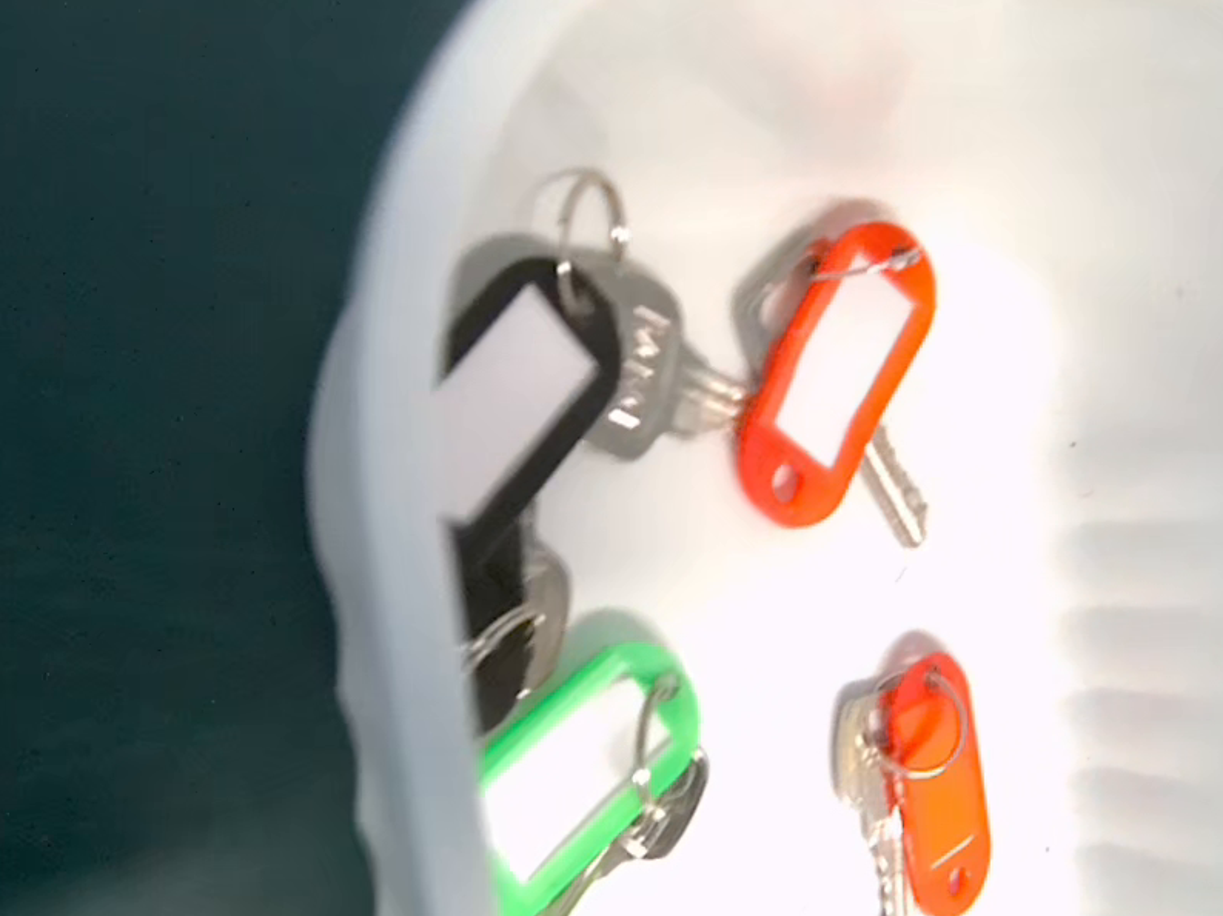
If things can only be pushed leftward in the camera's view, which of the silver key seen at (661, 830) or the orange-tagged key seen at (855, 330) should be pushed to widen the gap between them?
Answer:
The silver key.
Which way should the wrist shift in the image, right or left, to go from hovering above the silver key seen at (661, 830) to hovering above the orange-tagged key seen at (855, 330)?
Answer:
Right.
